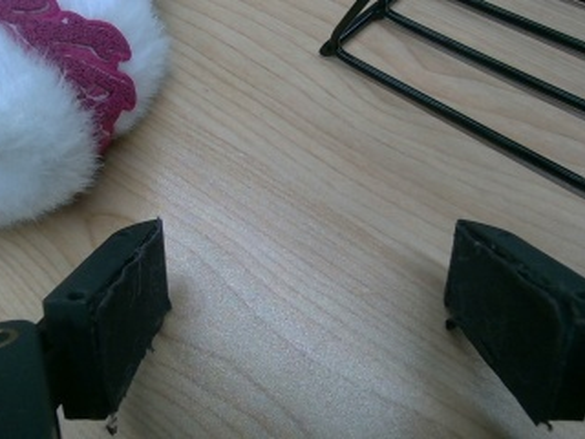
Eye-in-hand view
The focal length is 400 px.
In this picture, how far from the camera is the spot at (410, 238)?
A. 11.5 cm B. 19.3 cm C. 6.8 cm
A
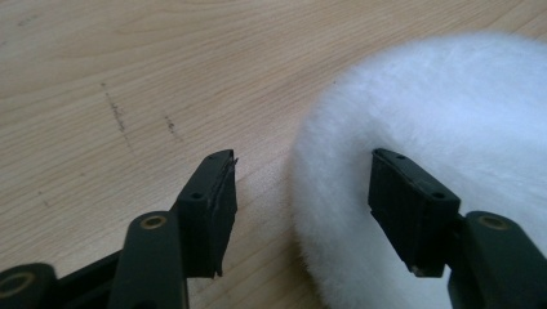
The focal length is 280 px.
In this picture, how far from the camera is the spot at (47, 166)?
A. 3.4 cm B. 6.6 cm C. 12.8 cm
C
